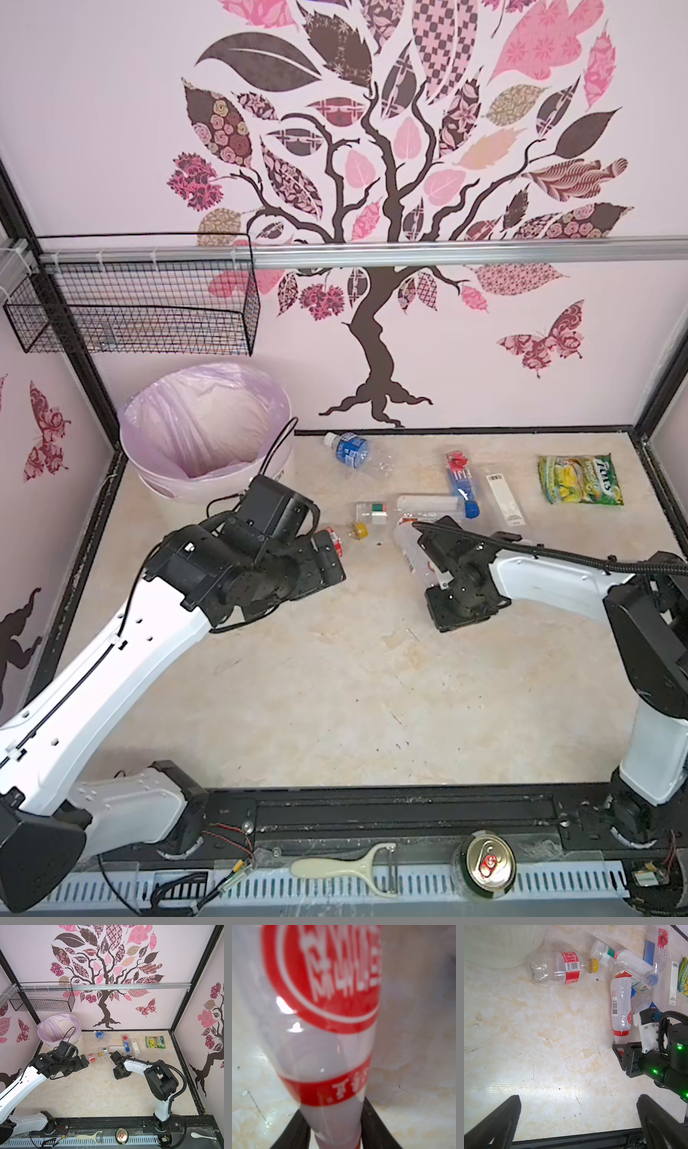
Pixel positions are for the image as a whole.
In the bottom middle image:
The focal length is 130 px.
Q1. Give me the range from the camera to point (394, 1063).
A1. 3.8 inches

Q2. Report the depth value at point (269, 1086).
A2. 3.8 inches

Q3. How far does point (447, 1129) lie from the point of view of this shot?
A3. 4.5 inches

Q4. Check whether the distance from the camera to point (233, 1015) is below 2 inches.
A4. no

